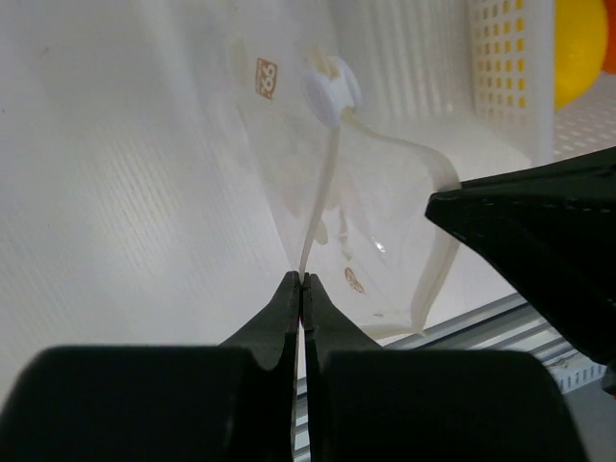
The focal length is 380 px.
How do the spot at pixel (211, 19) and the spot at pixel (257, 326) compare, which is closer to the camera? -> That would be the spot at pixel (257, 326).
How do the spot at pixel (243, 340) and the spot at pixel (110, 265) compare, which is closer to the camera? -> That would be the spot at pixel (243, 340).
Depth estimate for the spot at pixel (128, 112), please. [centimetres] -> 23.9 centimeters or so.
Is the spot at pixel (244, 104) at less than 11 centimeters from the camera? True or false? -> false
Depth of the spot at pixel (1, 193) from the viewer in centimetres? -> Roughly 23.6 centimeters from the viewpoint.
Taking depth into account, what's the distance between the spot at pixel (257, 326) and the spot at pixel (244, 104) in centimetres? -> Estimated: 20.0 centimeters.
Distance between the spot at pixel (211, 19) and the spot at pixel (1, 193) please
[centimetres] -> It's about 17.3 centimeters.
